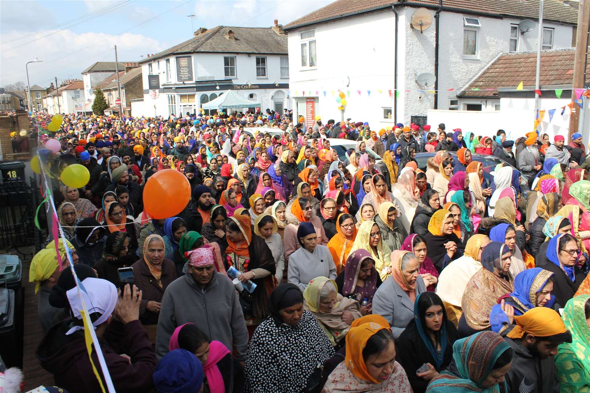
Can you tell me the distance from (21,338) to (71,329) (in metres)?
3.04

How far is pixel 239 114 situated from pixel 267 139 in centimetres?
1663

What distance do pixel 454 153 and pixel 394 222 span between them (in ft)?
18.6

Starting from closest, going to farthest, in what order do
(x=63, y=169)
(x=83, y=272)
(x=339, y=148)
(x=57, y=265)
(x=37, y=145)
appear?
(x=83, y=272)
(x=57, y=265)
(x=63, y=169)
(x=37, y=145)
(x=339, y=148)

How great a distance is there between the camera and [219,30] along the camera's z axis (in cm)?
4128

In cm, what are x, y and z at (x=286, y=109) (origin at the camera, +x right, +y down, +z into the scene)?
(-53, -563, 3059)

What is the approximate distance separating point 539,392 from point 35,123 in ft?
64.1

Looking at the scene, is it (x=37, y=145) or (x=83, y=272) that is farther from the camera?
(x=37, y=145)

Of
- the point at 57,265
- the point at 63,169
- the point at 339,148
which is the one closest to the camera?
the point at 57,265

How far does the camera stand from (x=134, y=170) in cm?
1027

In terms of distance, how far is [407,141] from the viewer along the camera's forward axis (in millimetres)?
13375

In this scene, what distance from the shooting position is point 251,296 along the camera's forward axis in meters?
4.81

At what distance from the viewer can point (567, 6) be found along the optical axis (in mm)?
24969

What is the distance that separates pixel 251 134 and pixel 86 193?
28.7 ft

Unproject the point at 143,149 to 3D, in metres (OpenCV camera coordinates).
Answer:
(-4.44, -1.39, 13.84)

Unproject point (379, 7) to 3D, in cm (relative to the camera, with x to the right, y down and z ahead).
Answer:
(339, -762, 1895)

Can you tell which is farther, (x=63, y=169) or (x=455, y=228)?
(x=63, y=169)

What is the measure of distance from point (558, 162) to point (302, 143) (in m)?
7.41

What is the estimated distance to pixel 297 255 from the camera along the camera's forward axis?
196 inches

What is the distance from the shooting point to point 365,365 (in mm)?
2914

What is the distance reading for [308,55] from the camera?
24.4 metres

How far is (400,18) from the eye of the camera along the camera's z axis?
61.9 ft

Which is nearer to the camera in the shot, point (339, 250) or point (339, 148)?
point (339, 250)
